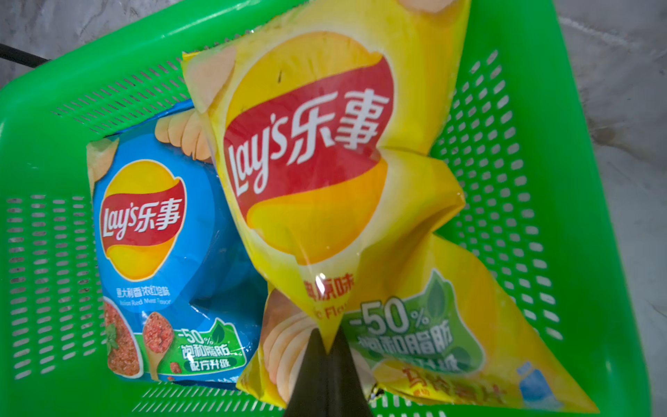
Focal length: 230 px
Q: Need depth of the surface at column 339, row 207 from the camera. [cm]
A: It's 7.8 cm away.
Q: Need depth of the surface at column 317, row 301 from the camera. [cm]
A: It's 7.9 cm away.
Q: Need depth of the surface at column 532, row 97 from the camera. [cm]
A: It's 10.0 cm away.
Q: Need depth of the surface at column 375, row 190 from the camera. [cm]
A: It's 7.9 cm away.
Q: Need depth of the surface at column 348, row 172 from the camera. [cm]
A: It's 7.9 cm away.
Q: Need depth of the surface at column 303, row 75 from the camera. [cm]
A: It's 8.3 cm away.
